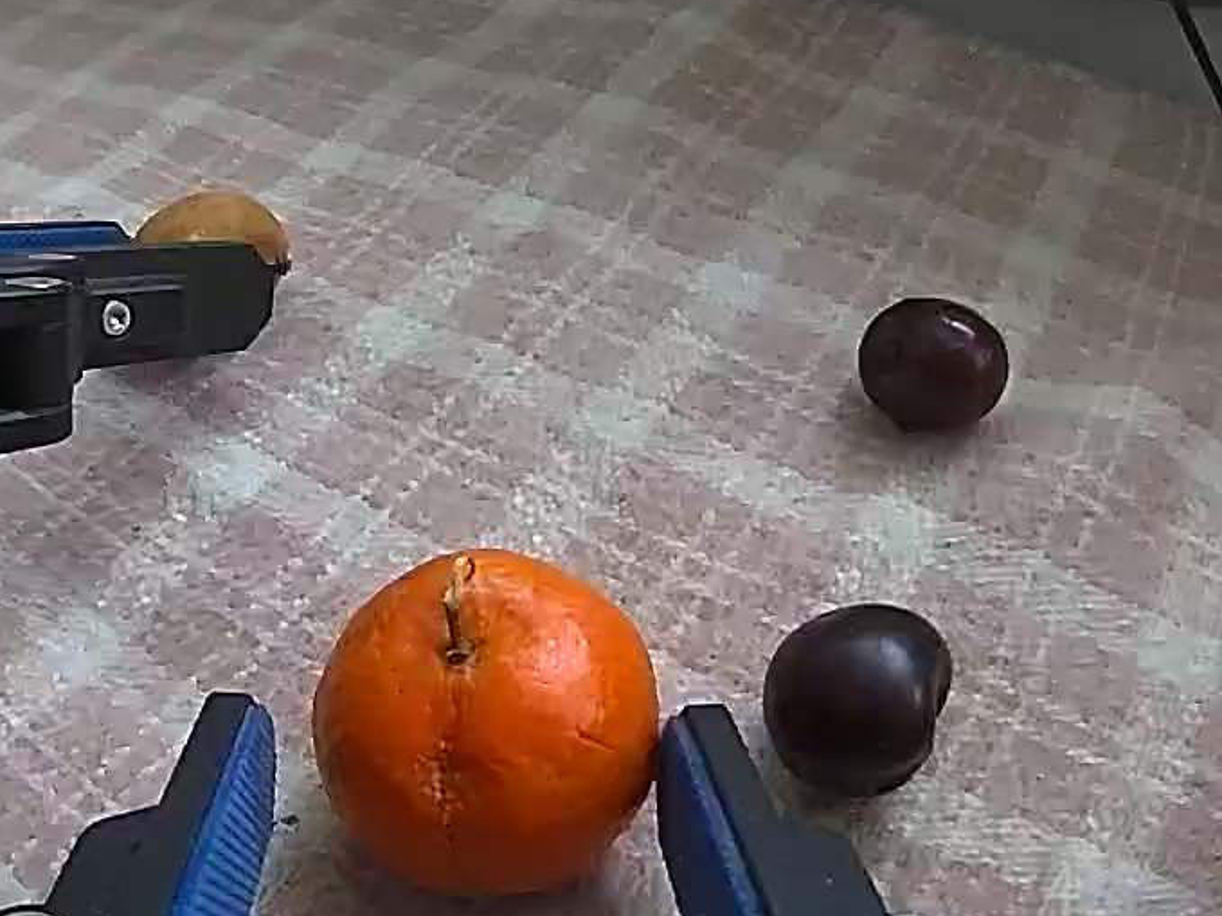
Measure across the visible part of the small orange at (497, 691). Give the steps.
Real span ~ 4.0 cm
Edges: (432, 889), (542, 560)
Apparent span = sqrt((542 - 432)**2 + (889 - 560)**2) = 347 px
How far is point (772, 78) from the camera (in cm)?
24.0
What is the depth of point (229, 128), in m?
0.256
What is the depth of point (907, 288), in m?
0.191
